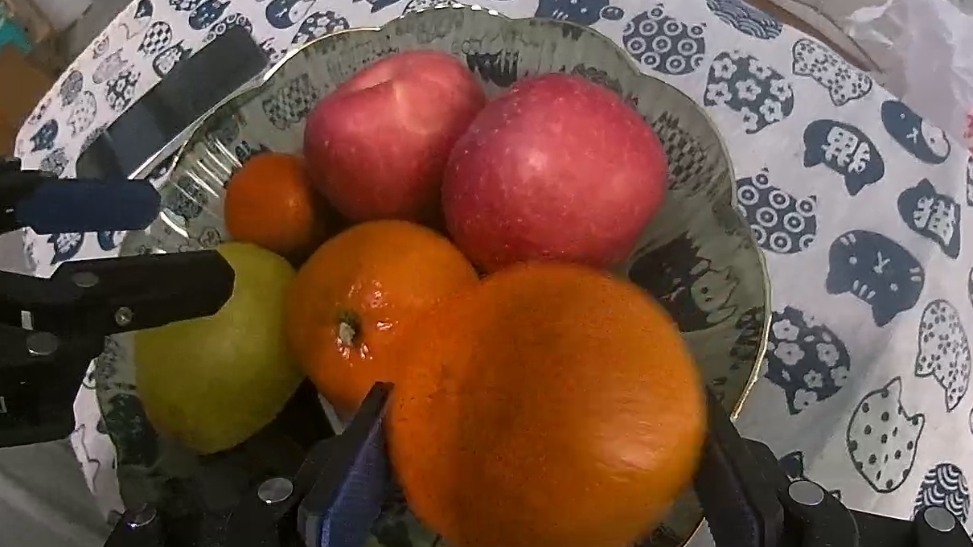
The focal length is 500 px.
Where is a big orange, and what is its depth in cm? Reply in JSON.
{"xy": [376, 276], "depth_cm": 13.4}
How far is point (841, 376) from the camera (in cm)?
14.4
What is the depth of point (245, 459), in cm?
16.4
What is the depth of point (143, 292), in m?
0.092
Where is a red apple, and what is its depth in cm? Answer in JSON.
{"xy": [560, 170], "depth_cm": 13.1}
